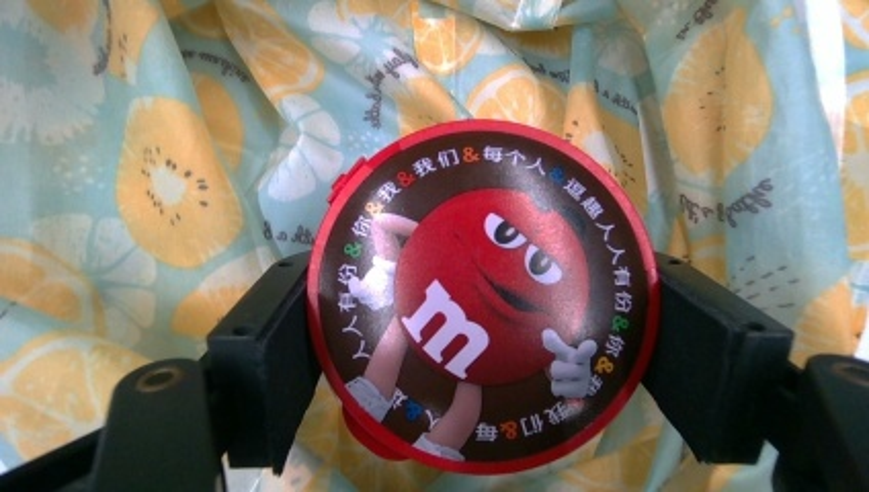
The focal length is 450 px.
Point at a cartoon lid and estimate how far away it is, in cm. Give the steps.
Position in the image: (484, 275)
Opposite edges: (310, 297), (656, 297)
Span in the image = 656 - 310 = 346 px
Physical span ~ 6.3 cm
Depth = focal length * physical span / span in the image = 450 * 6.3 / 346 = 8.2 cm
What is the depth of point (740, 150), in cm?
10.7
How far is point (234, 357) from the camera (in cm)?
6.5
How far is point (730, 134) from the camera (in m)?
0.110
